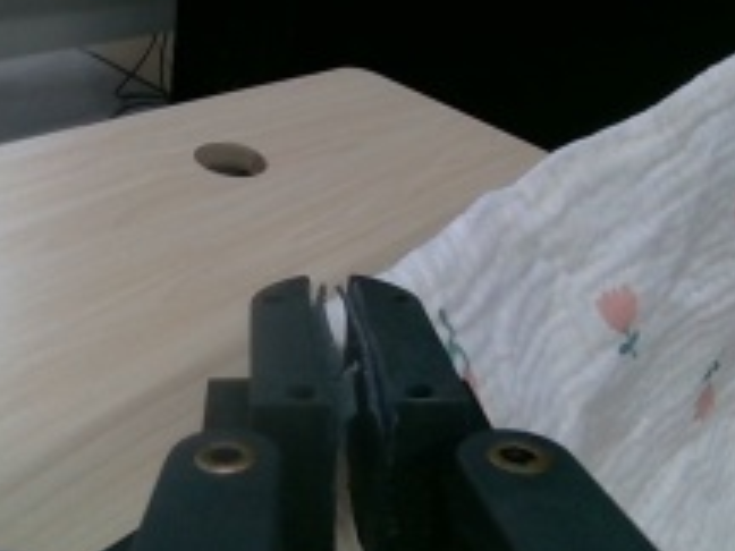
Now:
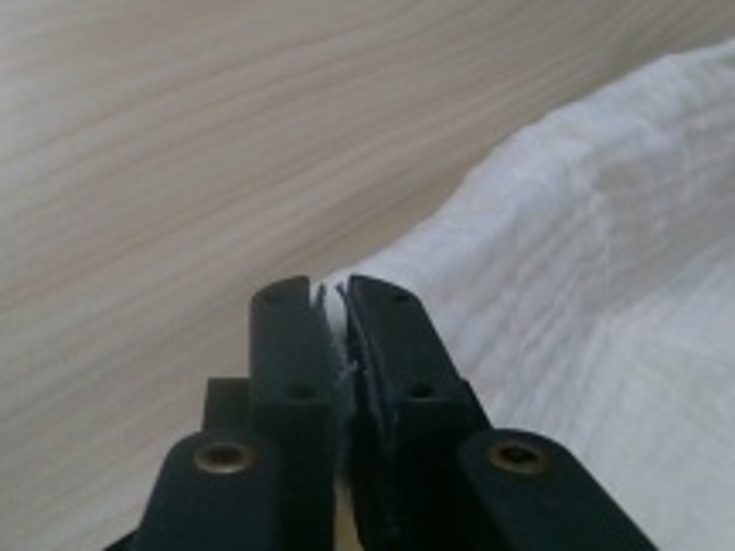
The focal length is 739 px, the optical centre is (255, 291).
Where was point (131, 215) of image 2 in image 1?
[113, 536]
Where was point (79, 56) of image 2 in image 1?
[70, 381]
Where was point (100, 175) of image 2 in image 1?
[88, 498]
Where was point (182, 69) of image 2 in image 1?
[155, 385]
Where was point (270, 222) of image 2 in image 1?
hidden
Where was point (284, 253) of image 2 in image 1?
out of view
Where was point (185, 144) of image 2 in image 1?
[158, 459]
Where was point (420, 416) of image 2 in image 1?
on the gripper
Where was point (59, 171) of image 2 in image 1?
[54, 498]
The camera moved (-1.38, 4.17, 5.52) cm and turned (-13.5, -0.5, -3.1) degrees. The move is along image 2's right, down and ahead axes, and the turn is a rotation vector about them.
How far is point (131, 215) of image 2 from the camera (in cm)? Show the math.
In image 1: (113, 536)
Lens distortion: small
Without the rotation = (113, 536) rotated by (13.5, 0.5, 3.1) degrees = (118, 346)
Shift in y = 346 - 215 = 131 px
Pixels from centre = 346 - 291 = 55 px
Depth = (focal length × move down - pixels from centre × move ahead) / shift = (739 × 4.17 - 55 × 5.52) / 131 = (3081.63 - 303.6) / 131 = 2778.03 / 131 = 21.2 cm
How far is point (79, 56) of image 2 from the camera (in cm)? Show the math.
In image 1: (70, 381)
Lens distortion: small
Without the rotation = (70, 381) rotated by (13.5, 0.5, 3.1) degrees = (77, 196)
Shift in y = 196 - 56 = 140 px
Pixels from centre = 196 - 291 = -95 px
Depth = (focal length × move down - pixels from centre × move ahead) / shift = (739 × 4.17 - (-95) × 5.52) / 140 = (3081.63 - (-524.4)) / 140 = 3606.03 / 140 = 25.8 cm
